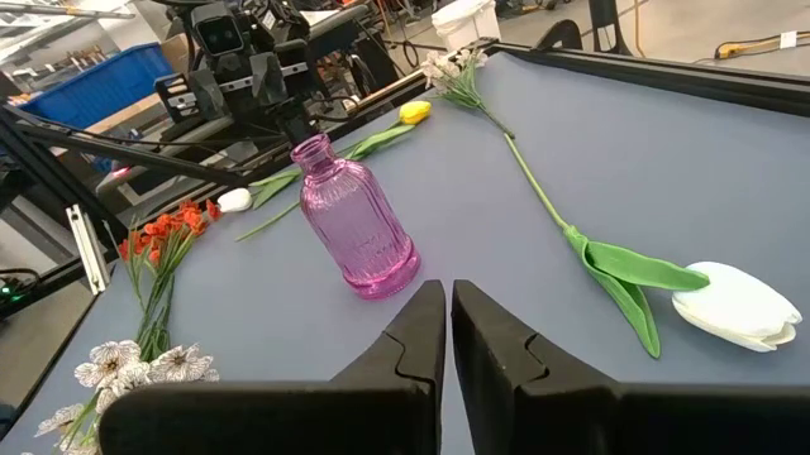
Considering the white tulip at column 735, row 309 and the pink vase, the one nearest the gripper tips turns out to be the white tulip.
To grasp the stem at column 519, row 157, the jaws have to slide right.
Depth-wise, along the approach, the stem at column 519, row 157 lies in front of the fingers by 0.311 meters.
